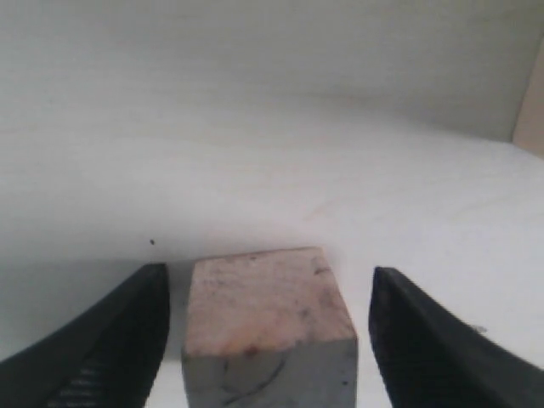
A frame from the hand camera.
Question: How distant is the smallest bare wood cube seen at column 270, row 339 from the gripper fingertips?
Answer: 0.027 meters

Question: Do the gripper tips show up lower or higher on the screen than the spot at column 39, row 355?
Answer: higher

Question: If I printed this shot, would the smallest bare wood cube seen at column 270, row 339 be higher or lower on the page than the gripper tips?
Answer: lower

